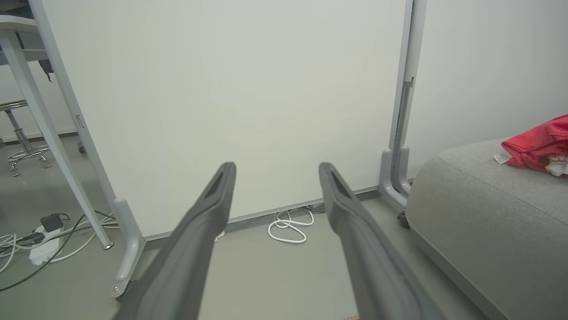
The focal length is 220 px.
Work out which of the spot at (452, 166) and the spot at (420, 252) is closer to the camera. spot at (452, 166)
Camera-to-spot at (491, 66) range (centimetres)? 80.8
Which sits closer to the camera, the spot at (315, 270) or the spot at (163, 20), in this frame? spot at (163, 20)
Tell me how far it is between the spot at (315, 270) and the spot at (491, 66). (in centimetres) 100.6
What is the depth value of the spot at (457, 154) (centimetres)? 54.4
